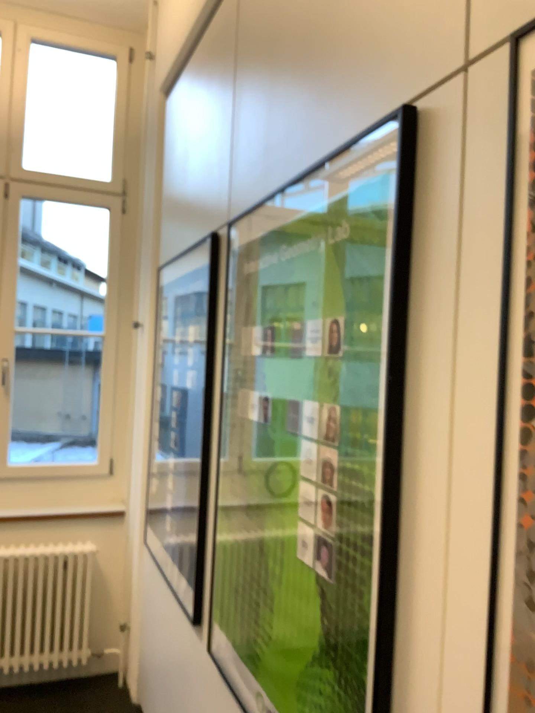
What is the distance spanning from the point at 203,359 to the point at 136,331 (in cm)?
103

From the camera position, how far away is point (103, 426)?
11.5ft

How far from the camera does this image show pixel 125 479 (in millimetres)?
3342

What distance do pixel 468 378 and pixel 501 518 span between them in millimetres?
196

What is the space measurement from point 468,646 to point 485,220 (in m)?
0.58

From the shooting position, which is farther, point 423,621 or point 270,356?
point 270,356

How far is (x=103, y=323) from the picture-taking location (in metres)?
3.56

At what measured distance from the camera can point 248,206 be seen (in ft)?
5.64

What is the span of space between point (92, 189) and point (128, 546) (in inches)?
78.1

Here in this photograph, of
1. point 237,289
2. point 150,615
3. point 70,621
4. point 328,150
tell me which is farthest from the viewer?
point 70,621

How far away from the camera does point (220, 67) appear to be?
209 centimetres

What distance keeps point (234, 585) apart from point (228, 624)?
115 mm

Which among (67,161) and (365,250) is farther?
(67,161)

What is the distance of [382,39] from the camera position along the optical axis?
3.58 ft

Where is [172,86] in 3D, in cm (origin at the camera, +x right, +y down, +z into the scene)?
(-40, -112, 256)

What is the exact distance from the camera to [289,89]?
4.87 ft

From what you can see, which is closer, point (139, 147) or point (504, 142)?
point (504, 142)

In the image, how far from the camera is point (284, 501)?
1327 millimetres

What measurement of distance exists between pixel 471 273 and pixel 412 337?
160mm

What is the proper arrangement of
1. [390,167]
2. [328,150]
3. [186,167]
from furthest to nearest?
1. [186,167]
2. [328,150]
3. [390,167]

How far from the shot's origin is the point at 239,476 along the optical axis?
1.62 metres

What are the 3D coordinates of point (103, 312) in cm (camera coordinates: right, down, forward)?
(-97, -22, 357)

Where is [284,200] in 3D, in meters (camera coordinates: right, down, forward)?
(0.04, -0.35, 1.43)
